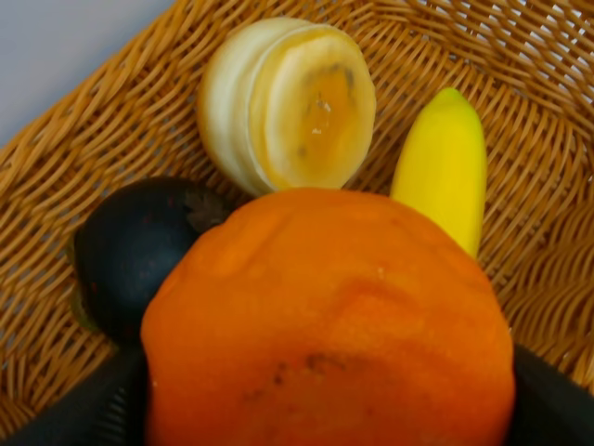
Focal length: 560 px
**Question:** Any pale round fruit in view? Write 1 for yes and 0 for no.
**Answer:** 1

**Question:** Where in the image can you see the orange?
**Answer:** 325,315

**Question:** Find the dark mangosteen. Give the pixel, then the depth in cm.
**Answer:** 130,252, 16.6 cm

**Question:** How long would a straight line from the yellow banana located at 440,166 to point 145,162 be? In cm, please.
**Answer:** 11.2 cm

